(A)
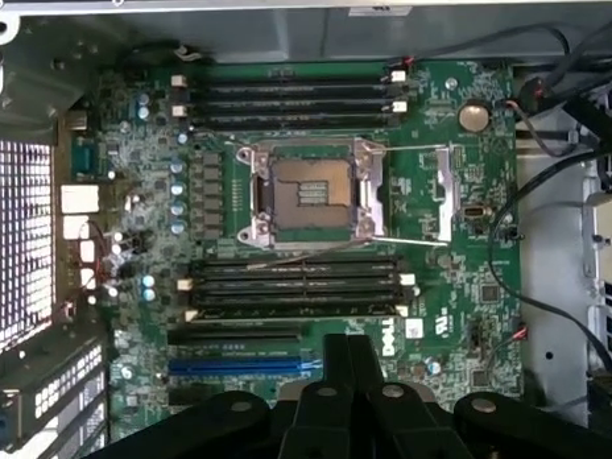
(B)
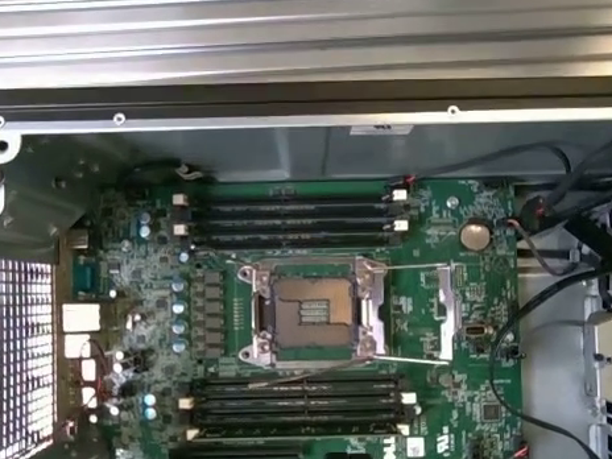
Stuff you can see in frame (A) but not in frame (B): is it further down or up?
Down.
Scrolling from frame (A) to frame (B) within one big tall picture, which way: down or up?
Up.
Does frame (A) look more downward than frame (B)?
Yes.
